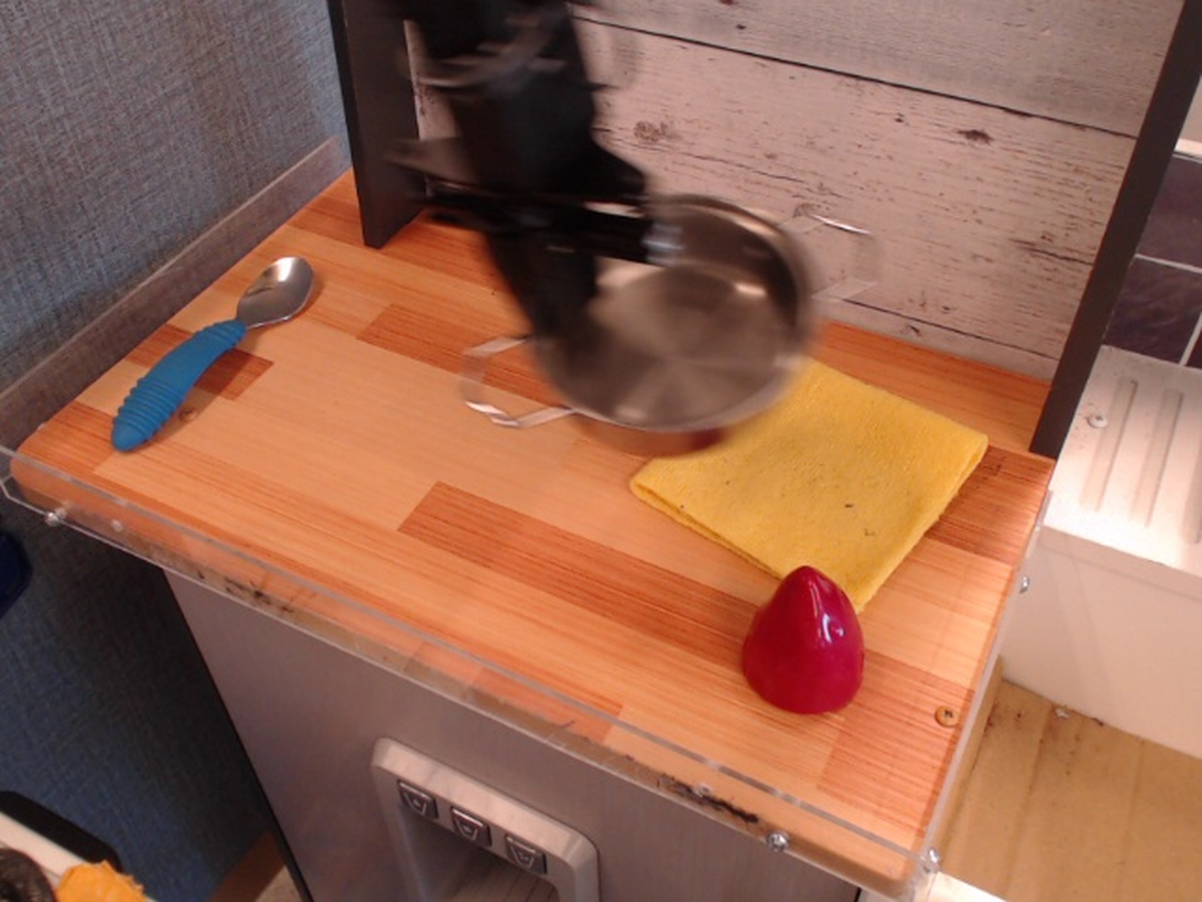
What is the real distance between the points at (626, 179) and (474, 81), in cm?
5.5
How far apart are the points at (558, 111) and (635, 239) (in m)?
0.05
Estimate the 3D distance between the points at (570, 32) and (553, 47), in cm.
1.0
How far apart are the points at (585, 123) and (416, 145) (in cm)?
6.5
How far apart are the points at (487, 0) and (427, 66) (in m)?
0.03
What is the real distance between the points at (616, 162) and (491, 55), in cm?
5.2
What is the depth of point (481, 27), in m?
0.33
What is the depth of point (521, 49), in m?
0.34
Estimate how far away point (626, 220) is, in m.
0.37
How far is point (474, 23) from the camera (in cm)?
33.2
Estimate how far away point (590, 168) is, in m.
0.36
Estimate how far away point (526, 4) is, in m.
0.36
